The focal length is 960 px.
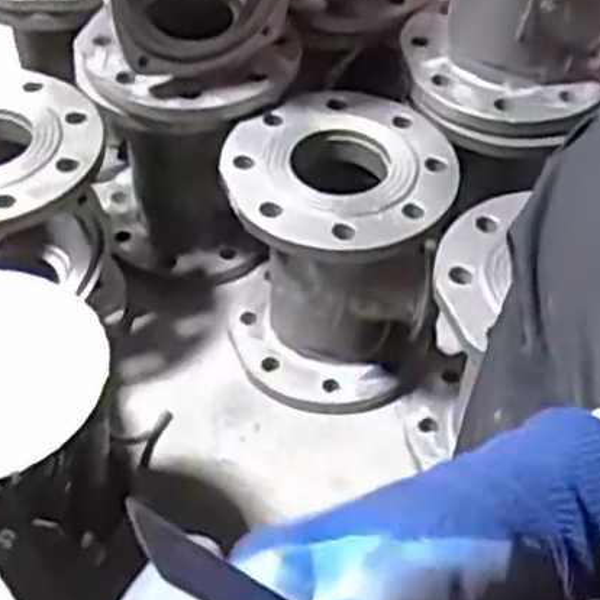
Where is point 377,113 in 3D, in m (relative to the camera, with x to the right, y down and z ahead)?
(0.069, -0.165, 0.843)

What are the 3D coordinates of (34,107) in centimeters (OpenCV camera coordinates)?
(-22.9, -16.6, 83.3)

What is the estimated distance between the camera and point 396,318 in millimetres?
897

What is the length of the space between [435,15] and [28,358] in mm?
552

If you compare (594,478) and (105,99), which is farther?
(105,99)

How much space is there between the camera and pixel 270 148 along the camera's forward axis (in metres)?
0.824

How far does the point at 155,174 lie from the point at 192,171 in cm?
4.5

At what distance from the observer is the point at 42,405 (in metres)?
0.612

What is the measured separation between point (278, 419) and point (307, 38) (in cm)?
37.3

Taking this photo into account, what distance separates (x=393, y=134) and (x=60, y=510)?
412 millimetres

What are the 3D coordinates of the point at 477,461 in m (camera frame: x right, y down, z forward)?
(0.054, 0.049, 0.293)

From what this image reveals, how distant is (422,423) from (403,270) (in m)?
0.153

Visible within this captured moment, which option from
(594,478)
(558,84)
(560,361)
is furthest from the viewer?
(558,84)

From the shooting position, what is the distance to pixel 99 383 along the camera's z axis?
0.626 meters

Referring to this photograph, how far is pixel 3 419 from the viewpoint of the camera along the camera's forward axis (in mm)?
603

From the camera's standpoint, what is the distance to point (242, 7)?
0.889 m

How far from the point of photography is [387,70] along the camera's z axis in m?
0.938

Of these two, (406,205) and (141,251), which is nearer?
(406,205)

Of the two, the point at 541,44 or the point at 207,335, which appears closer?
the point at 541,44

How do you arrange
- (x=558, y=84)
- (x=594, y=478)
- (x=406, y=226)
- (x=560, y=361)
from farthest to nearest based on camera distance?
1. (x=558, y=84)
2. (x=406, y=226)
3. (x=560, y=361)
4. (x=594, y=478)

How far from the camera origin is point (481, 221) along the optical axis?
0.770 meters

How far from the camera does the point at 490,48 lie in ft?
3.041

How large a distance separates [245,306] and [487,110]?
1.036ft
